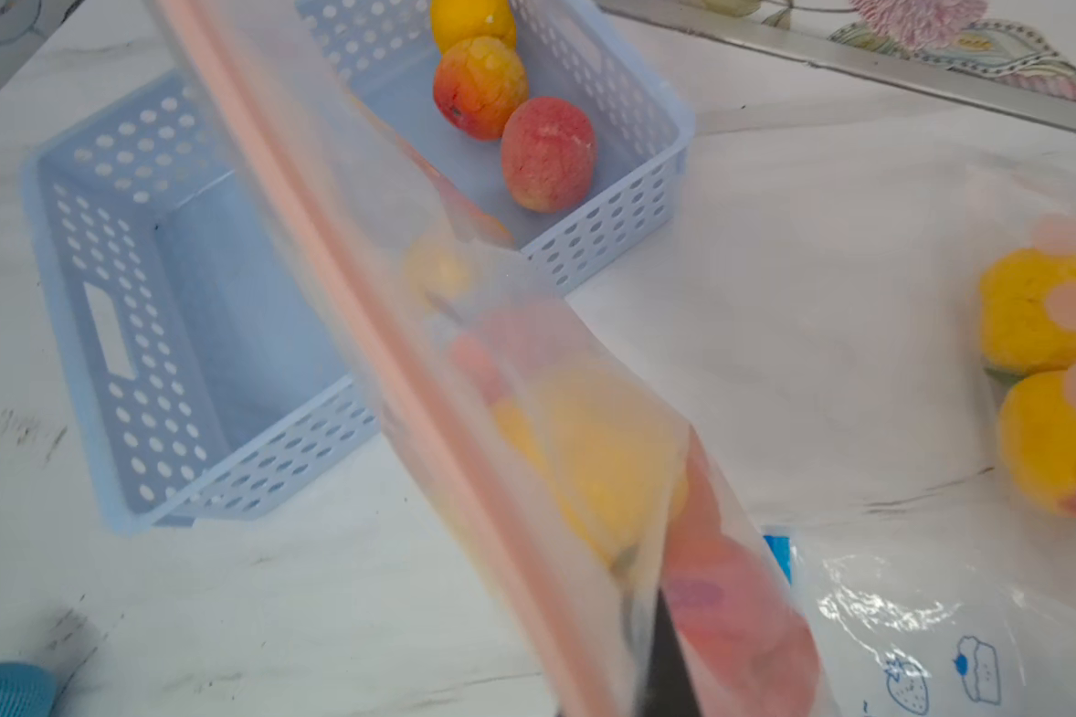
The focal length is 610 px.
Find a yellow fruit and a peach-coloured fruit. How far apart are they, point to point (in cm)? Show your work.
Yellow fruit: at (470, 7), depth ≈ 41.9 cm
Peach-coloured fruit: at (549, 132), depth ≈ 37.6 cm
Offset across the image ≈ 10.6 cm
Depth offset = 41.9 - 37.6 = 4.3 cm
Straight-line distance = √(offset across the image² + depth offset²) = √(10.6² + 4.3²) = 11.4 cm
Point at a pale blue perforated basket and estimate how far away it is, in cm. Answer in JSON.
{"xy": [214, 395], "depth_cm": 38.6}
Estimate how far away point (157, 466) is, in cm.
31.3
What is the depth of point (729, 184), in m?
0.41
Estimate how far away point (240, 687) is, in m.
0.32
